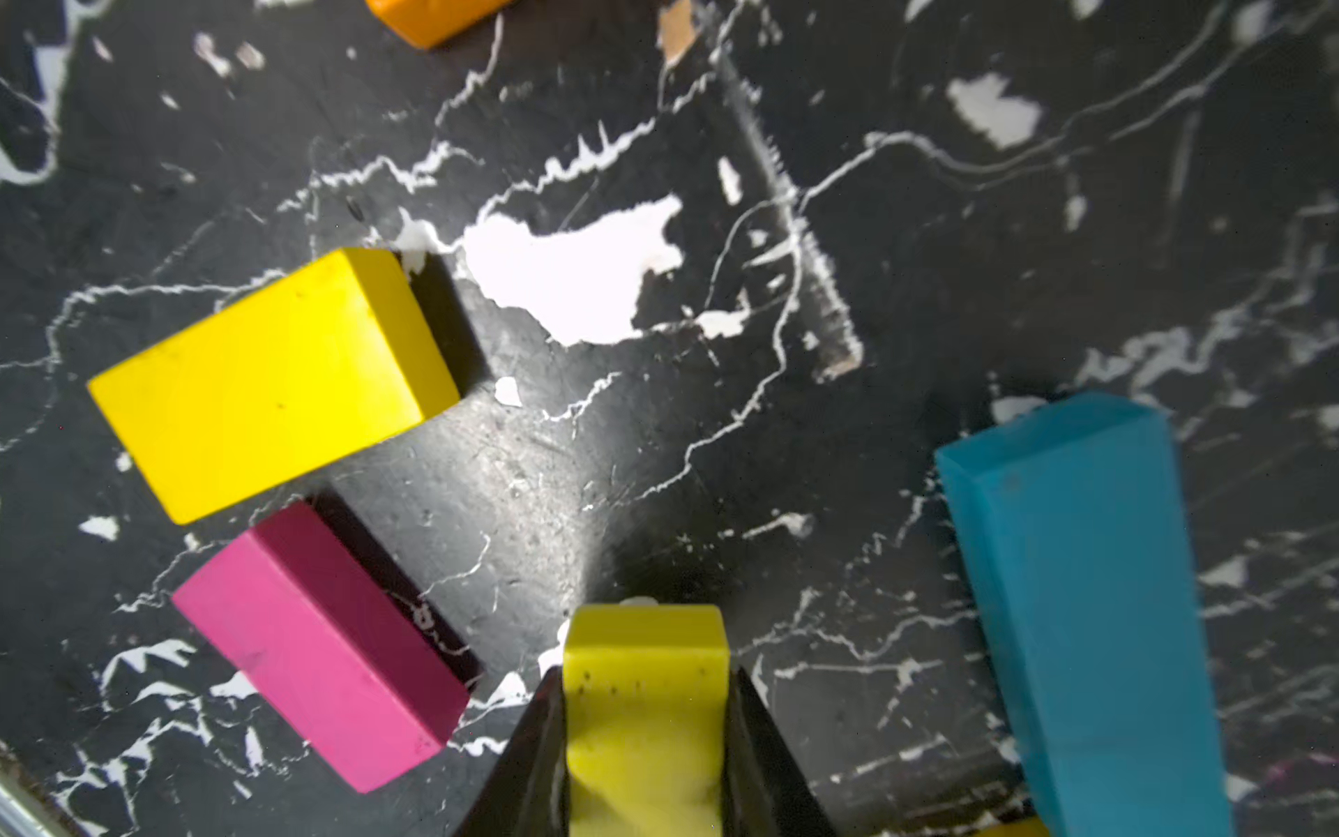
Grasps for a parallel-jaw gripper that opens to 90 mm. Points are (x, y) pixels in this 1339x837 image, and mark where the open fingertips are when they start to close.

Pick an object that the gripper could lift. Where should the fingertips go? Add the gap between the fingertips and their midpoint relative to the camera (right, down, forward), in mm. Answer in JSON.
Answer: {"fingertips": [[250, 697], [444, 550]], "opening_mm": 72, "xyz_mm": [-74, 46, 112]}

